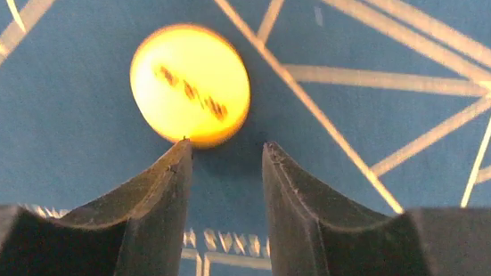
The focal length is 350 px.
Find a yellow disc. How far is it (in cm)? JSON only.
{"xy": [188, 74], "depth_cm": 13.1}
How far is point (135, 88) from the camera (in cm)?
13.8
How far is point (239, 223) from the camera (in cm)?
16.1
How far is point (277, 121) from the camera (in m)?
0.141
